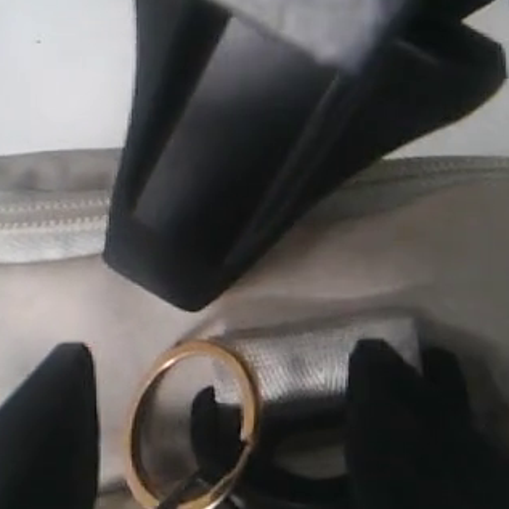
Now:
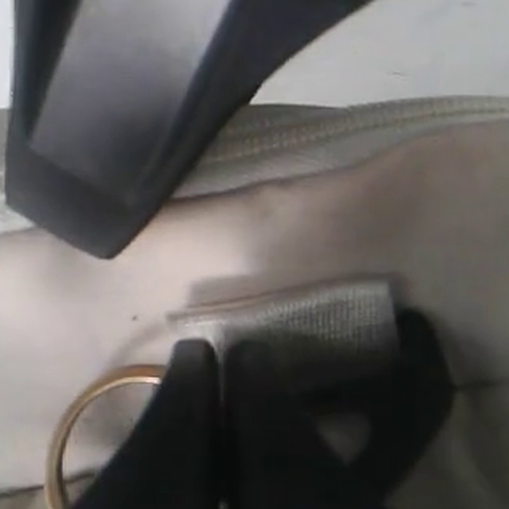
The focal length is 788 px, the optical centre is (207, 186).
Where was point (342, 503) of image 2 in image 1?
on the gripper
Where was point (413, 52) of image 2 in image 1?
hidden
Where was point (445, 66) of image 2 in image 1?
hidden
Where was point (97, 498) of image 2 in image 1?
on the gripper
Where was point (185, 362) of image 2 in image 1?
on the gripper
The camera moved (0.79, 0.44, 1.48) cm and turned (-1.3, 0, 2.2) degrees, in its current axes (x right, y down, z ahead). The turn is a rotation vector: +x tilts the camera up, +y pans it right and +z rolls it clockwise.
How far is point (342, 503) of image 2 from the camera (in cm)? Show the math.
Match in image 1: it moves with the camera, so can't triangulate
Estimated depth ≈ 7.5 cm
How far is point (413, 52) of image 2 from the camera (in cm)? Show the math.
Match in image 1: hidden, so can't triangulate
Estimated depth ≈ 33.7 cm
